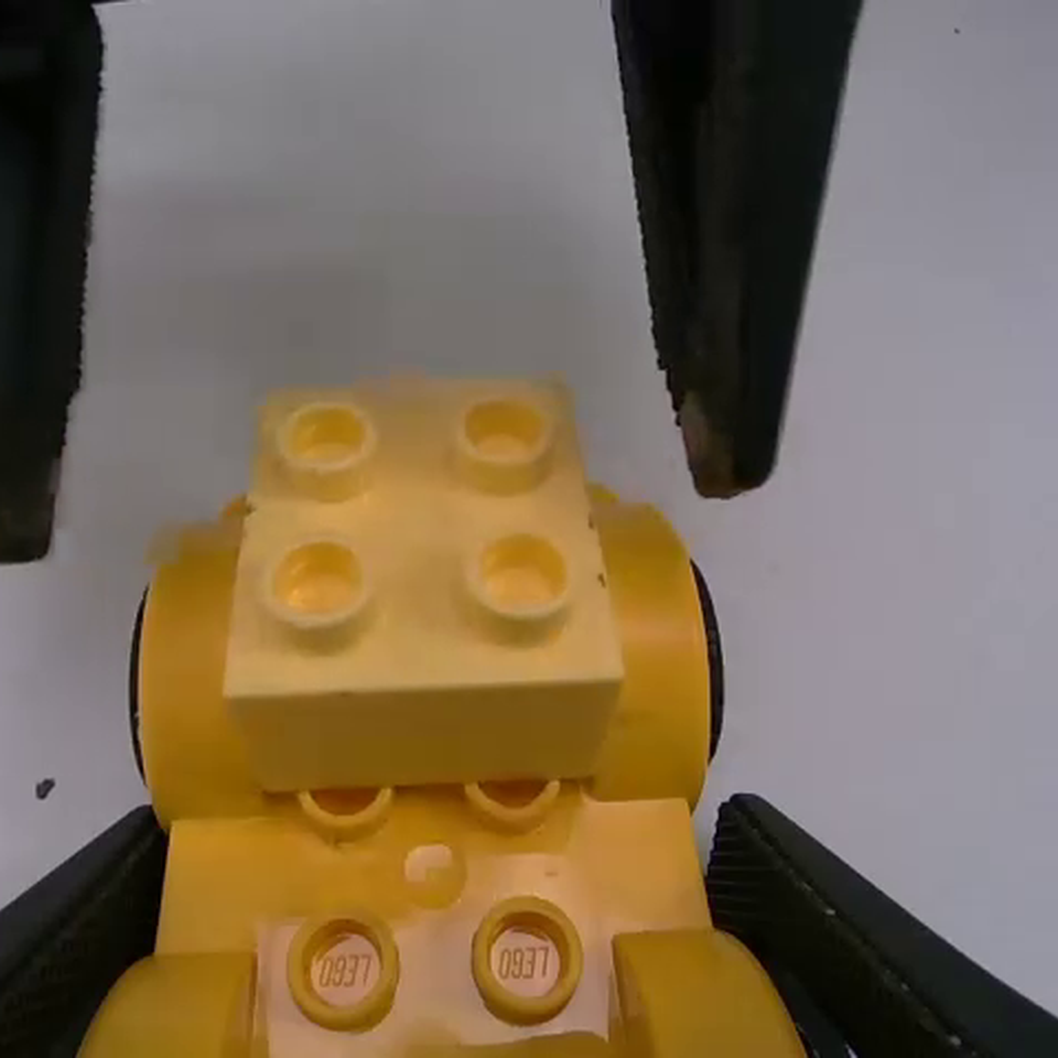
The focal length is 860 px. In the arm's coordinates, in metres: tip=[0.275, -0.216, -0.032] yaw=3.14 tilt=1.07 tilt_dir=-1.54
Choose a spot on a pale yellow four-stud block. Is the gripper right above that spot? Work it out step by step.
Pale yellow four-stud block: at (428, 574)
Spot straight below the gripper: (448, 849)
Error right in the picture ≈ 0.000 m
Error up in the picture ≈ 0.015 m
Picture right, in the arm's axes = (cos(yaw), sin(yaw)) = (cos(3.14), sin(3.14)) = (-1.000, 0.002)
Picture up, in the arm's axes = (-sin(yaw), cos(yaw)) = (-0.002, -1.000)
Move = error right · picture right + error up · picture up = 0.000 · (-1.000, 0.002) + 0.015 · (-0.002, -1.000) = (0.000, -0.015) m
Goal = tip + move = (0.275, -0.216) + (0.000, -0.015) = (0.275, -0.231) m
Distance to move = √(0.000² + (-0.015)²) = 0.015 m
Lined up (within 0.02 m)? 0.015 < 0.02, so yes
